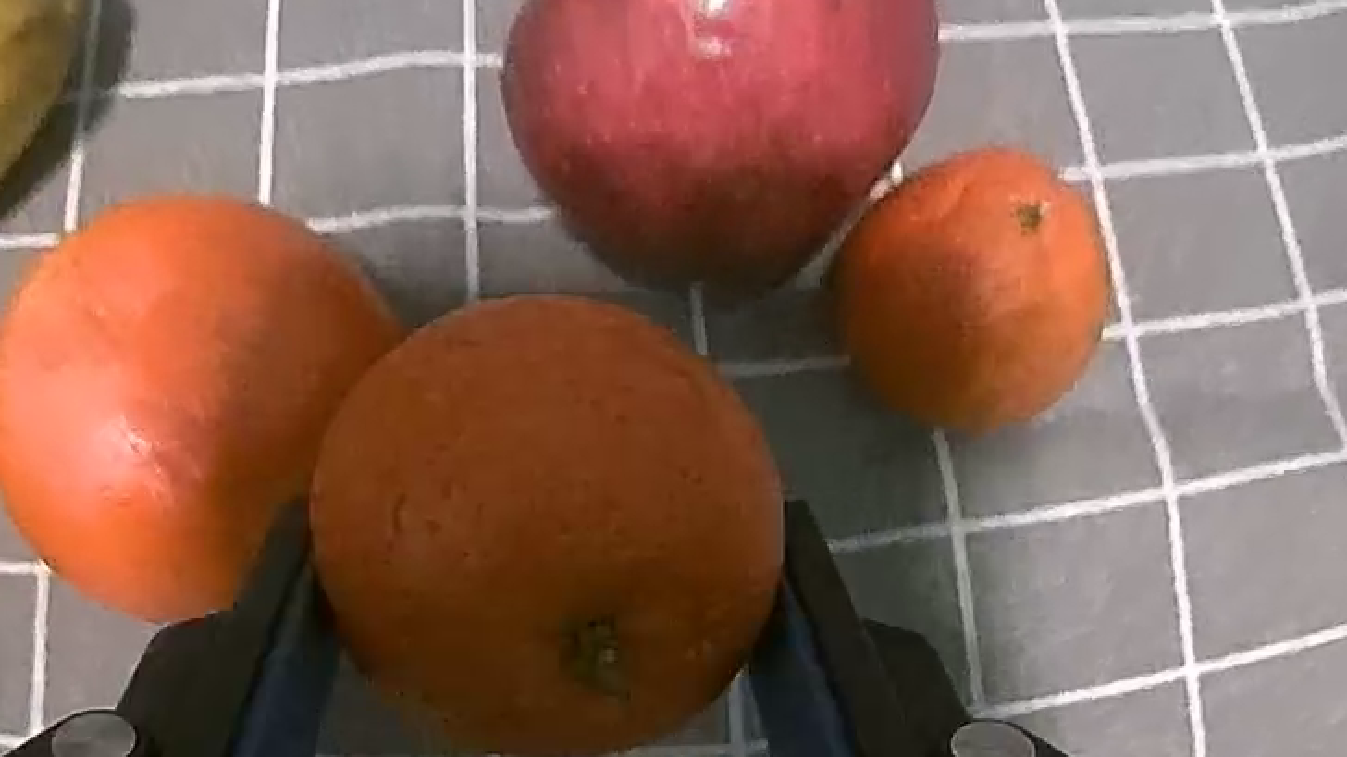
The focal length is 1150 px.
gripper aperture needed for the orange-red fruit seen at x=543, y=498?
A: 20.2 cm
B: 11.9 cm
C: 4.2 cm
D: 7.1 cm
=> C: 4.2 cm
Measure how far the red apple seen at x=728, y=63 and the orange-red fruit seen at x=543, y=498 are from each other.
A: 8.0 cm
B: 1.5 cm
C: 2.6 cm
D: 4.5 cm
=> A: 8.0 cm
